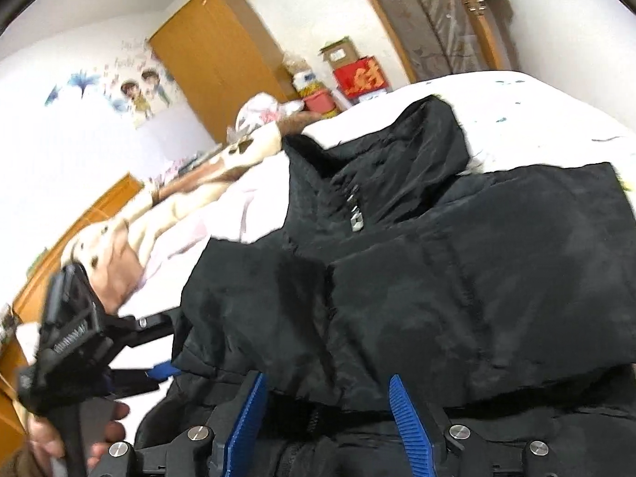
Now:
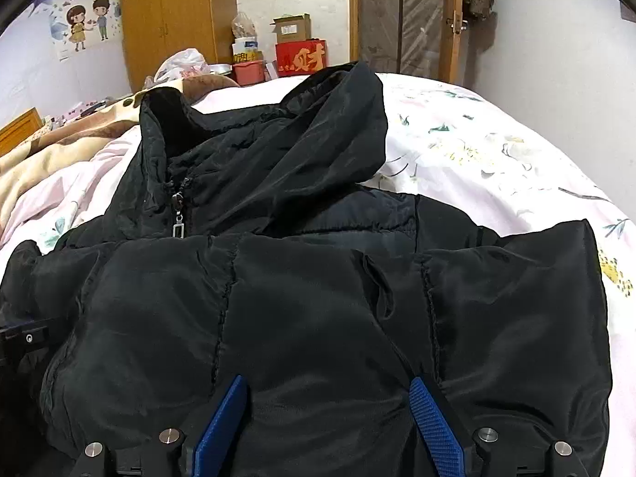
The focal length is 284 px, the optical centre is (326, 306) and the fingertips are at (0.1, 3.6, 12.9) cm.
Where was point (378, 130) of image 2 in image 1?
[460, 137]
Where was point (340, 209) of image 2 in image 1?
[456, 188]
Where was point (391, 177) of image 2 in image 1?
[479, 166]
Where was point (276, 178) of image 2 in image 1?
[415, 176]
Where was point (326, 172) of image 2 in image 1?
[442, 168]
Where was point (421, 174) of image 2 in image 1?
[498, 156]
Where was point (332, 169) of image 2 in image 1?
[445, 165]
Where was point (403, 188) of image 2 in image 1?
[488, 169]
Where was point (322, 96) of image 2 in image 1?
[421, 123]
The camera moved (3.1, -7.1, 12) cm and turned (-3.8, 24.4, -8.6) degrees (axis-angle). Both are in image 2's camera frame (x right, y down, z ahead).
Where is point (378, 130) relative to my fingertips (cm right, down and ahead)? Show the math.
Match in image 1: (460, 137)
Lens distortion: too large to triangulate
Depth ≈ 17.7 cm
Right of the camera ≈ 3.8 cm
Down from the camera ≈ -12.9 cm
From the fingertips = (right, down, depth) − fingertips = (3.8, -12.9, 17.7) − (0.1, 3.6, 12.9) = (3.7, -16.5, 4.8) cm
If I closed now, would that point be between the fingertips? no
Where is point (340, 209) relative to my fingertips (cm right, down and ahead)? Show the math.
Match in image 1: (456, 188)
Lens distortion: too large to triangulate
Depth ≈ 17.6 cm
Right of the camera ≈ 1.0 cm
Down from the camera ≈ -6.3 cm
From the fingertips = (right, down, depth) − fingertips = (1.0, -6.3, 17.6) − (0.1, 3.6, 12.9) = (0.9, -9.9, 4.7) cm
If I closed now, would that point be between the fingertips? no
